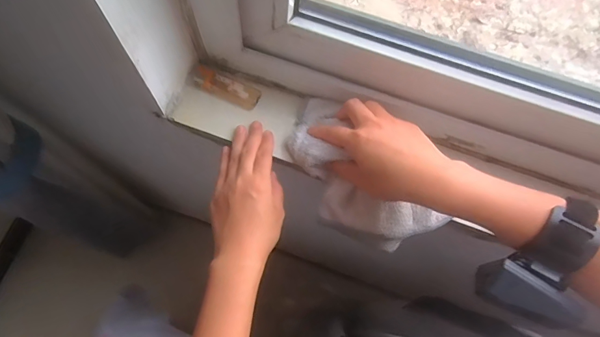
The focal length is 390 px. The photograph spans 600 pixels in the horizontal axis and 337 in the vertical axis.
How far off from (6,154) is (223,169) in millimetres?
402

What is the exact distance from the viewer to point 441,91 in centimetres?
41.0

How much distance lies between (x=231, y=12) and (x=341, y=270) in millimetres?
924

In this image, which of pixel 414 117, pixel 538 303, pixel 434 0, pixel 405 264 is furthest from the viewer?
pixel 405 264

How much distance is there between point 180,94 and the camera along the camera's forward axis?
1.475 feet

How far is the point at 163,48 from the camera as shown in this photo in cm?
38.4

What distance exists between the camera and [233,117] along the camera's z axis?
45.1 cm

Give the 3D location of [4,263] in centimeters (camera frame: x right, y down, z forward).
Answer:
(-94.5, 30.6, 118.7)

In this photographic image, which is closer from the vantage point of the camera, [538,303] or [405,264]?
[538,303]

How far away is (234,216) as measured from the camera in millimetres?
368

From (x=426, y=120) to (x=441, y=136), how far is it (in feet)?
0.084

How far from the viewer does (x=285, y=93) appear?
1.517ft

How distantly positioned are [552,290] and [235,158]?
0.295 meters

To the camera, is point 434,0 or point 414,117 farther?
point 434,0

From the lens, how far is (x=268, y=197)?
382 millimetres

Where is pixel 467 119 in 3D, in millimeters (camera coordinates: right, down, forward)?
(173, -51, 425)

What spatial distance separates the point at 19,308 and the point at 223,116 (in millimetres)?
1283

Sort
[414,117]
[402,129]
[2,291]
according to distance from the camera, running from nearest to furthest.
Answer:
[402,129]
[414,117]
[2,291]

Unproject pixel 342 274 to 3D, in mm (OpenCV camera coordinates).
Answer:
(127, 321, 1186)

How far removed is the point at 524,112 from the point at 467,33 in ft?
0.620

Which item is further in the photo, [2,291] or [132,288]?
[2,291]

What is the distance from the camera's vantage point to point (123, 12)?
0.298 meters

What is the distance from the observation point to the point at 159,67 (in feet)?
1.269
